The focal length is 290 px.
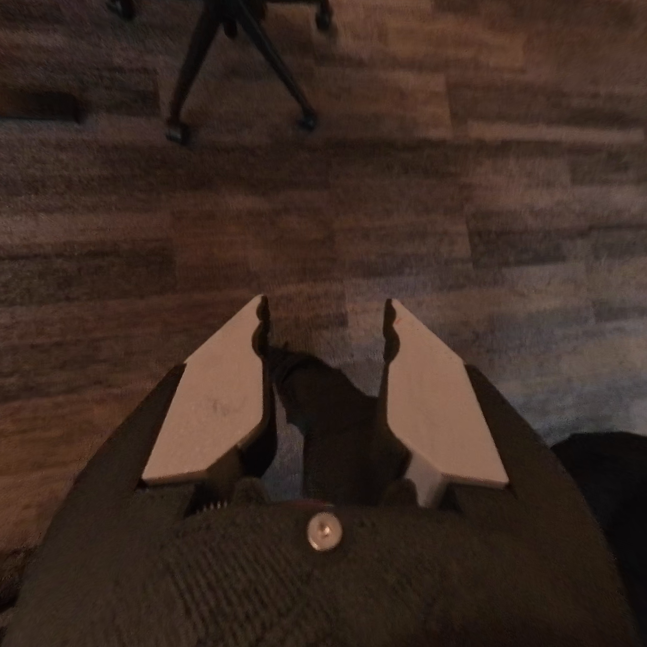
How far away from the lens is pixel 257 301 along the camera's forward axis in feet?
0.410

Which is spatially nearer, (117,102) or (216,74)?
(117,102)

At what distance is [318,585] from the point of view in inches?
1.70

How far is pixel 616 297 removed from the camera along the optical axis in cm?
116.5

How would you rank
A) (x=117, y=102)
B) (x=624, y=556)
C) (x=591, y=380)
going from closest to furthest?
(x=624, y=556) < (x=117, y=102) < (x=591, y=380)

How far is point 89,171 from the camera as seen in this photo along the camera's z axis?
856 millimetres

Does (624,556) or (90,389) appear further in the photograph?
(90,389)

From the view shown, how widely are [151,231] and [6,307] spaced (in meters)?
0.412

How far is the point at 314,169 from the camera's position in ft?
3.224

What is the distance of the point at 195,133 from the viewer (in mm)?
920

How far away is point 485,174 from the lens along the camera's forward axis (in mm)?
1104

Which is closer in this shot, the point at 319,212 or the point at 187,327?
the point at 187,327

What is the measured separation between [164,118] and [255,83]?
0.314m

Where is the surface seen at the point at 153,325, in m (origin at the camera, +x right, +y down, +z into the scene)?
(-0.488, 0.006, 0.849)

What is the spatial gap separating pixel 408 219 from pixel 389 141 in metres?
0.288

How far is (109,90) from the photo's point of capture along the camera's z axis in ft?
2.903

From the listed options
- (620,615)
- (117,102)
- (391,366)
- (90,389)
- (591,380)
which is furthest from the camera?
(591,380)

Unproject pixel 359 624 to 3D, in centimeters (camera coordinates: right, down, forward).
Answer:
(0.5, 4.2, 4.0)

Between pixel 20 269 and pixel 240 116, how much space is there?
77.0 cm

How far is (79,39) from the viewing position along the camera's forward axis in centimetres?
88.2

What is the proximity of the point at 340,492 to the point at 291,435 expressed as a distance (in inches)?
25.11

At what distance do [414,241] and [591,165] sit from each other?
2.915 feet

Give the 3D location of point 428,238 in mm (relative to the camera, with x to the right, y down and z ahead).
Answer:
(374, -302, 1037)
